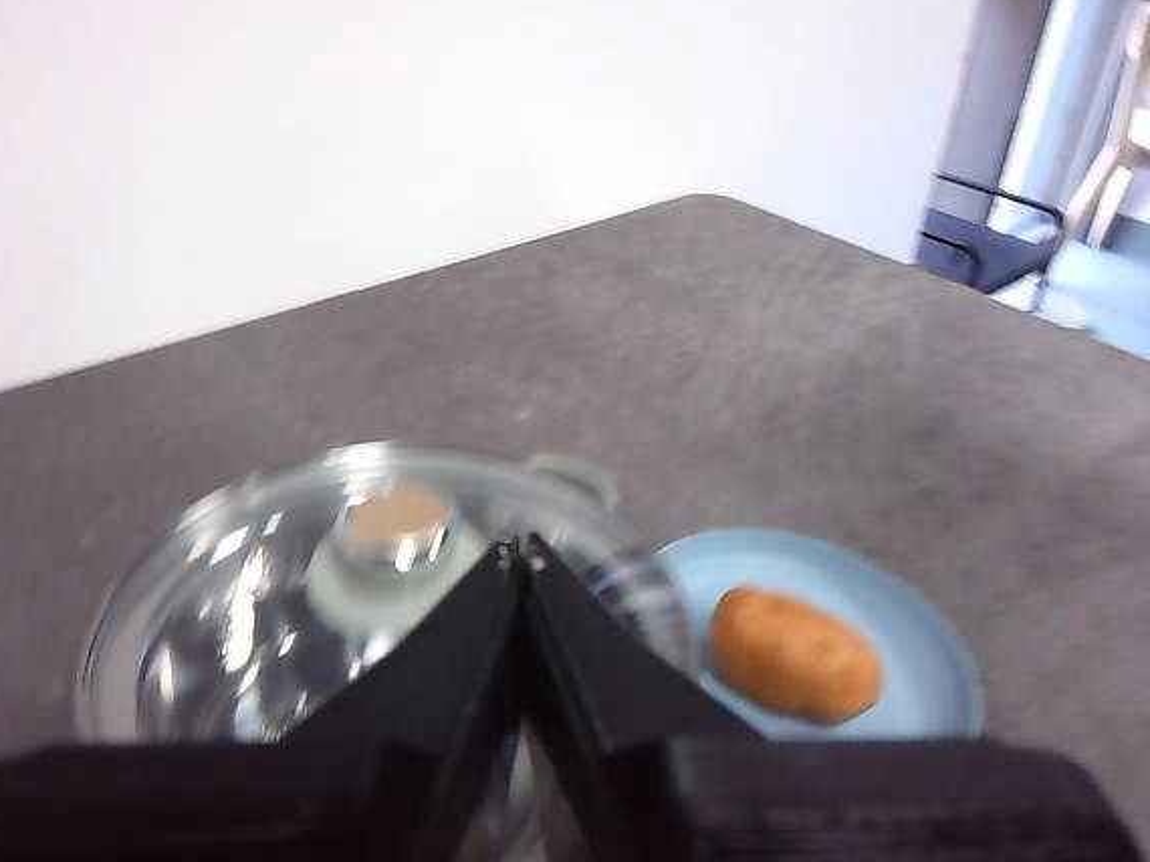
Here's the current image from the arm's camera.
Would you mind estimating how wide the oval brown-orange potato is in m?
0.059 metres
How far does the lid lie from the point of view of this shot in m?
0.350 metres
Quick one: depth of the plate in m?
0.519 metres
